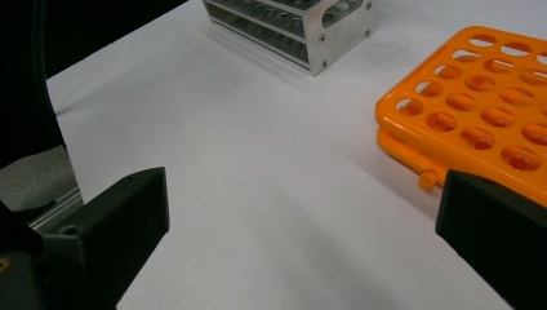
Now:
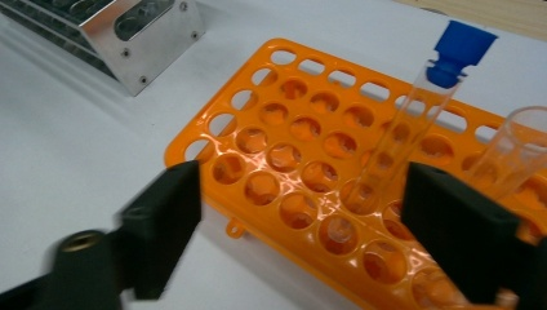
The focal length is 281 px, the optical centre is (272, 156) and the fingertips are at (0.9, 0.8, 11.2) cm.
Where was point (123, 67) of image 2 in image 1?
[316, 50]
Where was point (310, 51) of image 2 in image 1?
[512, 35]
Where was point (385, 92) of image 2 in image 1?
out of view
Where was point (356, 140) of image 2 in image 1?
out of view
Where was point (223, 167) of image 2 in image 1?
[435, 119]
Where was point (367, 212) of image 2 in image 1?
out of view
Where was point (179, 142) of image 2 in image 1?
[391, 99]
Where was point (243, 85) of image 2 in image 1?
[445, 61]
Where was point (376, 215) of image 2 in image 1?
out of view
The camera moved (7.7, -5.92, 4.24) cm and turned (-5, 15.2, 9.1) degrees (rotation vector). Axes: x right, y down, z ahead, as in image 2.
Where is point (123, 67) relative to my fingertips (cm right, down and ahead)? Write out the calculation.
Match in image 1: (316, 50)
Lens distortion: small
With the camera's turn undone = (316, 50) rotated by (5, -15.2, -9.1) degrees = (221, 21)
Shift in x = 221 − 123 = 98 px
Pixels from centre = 221 − 272 = -51 px
Depth = (focal length × move right − pixels from centre × move ahead) / shift = (281 × 7.7 − (-51) × 4.24) / 98 = (2163.7 − (-216.24)) / 98 = 2379.94 / 98 = 24.3 cm
Right of the camera ≈ -13.1 cm
Down from the camera ≈ -7.7 cm
Offset = (right, down, depth) − fingertips = (-13.1, -7.7, 24.3) − (0.9, 0.8, 11.2) = (-14.0, -8.5, 13.1) cm
Is that point where the fingertips would close? no
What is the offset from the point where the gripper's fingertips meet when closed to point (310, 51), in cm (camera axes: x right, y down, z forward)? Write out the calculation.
Match in image 1: (512, 35)
Lens distortion: small
With the camera's turn undone = (512, 35) rotated by (5, -15.2, -9.1) degrees = (392, -1)
Shift in x = 392 − 310 = 82 px
Pixels from centre = 392 − 272 = 120 px
Depth = (focal length × move right − pixels from centre × move ahead) / shift = (281 × 7.7 − 120 × 4.24) / 82 = (2163.7 − 508.8) / 82 = 1654.9 / 82 = 20.2 cm
Right of the camera = (x − centre x) × depth / focal length = (310 − 272) × 20.2 / 281 = 2.7 cm
Down from the camera = (y − centre y) × depth / focal length = (51 − 156) × 20.2 / 281 = -7.5 cm
Offset = (right, down, depth) − fingertips = (2.7, -7.5, 20.2) − (0.9, 0.8, 11.2) = (1.8, -8.3, 9.0) cm
Is that point where the fingertips would close? no
